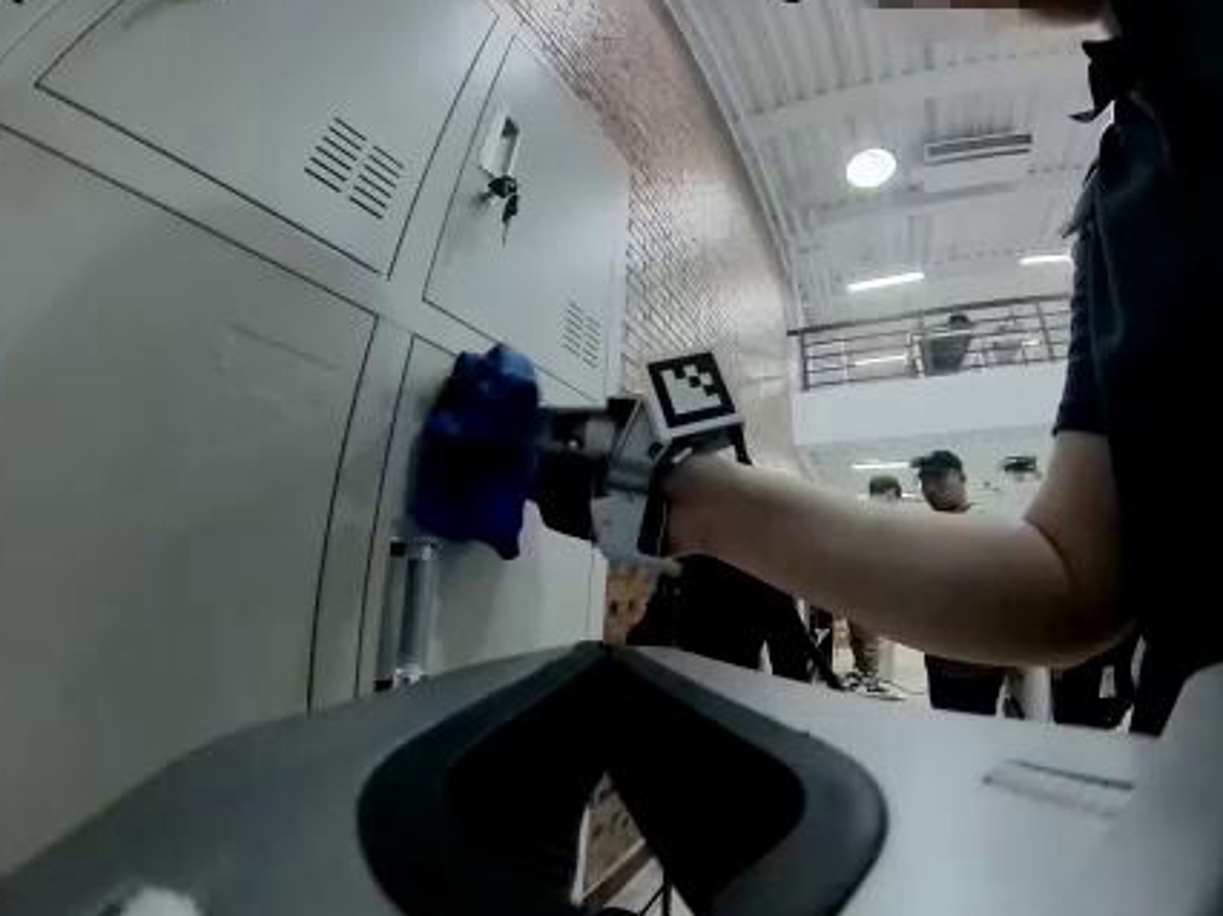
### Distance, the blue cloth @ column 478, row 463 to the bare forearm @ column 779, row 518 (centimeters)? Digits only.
22.1

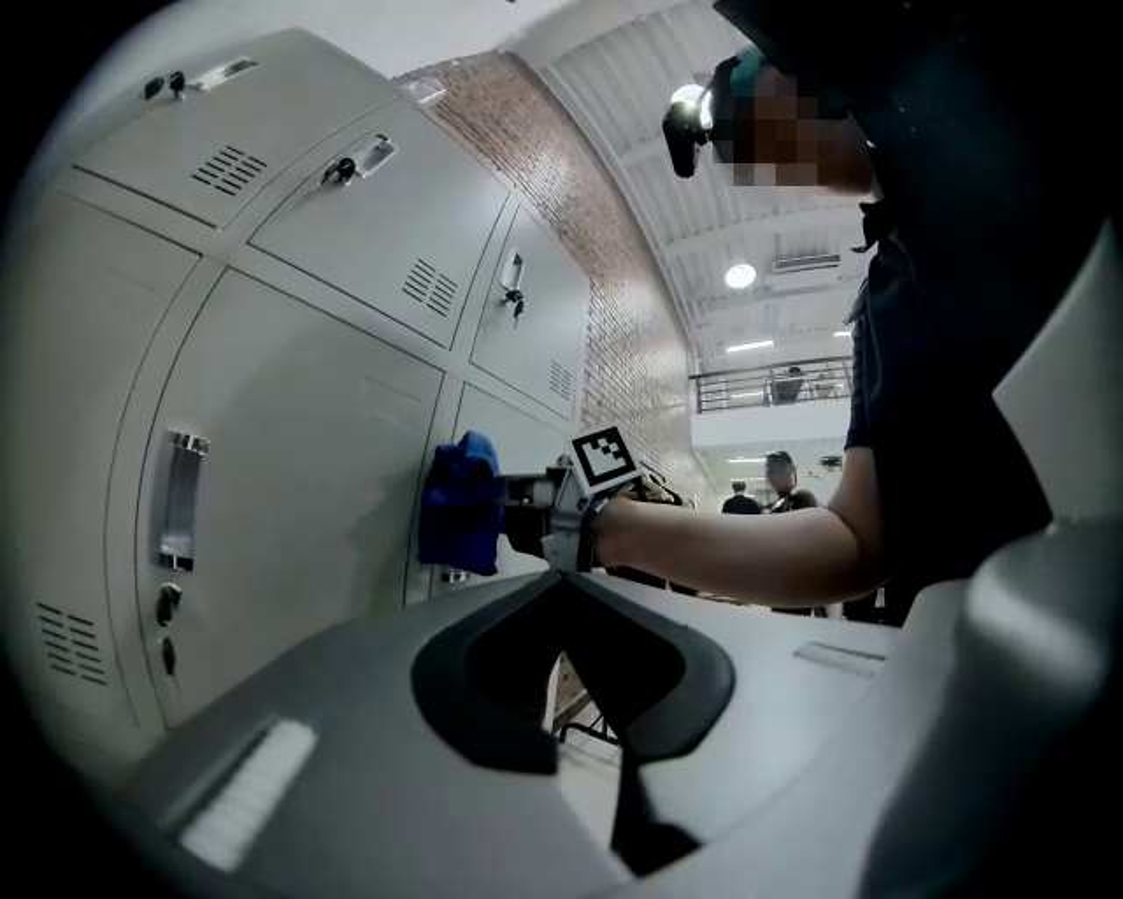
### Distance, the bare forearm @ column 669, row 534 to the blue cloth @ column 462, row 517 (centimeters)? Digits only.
21.9

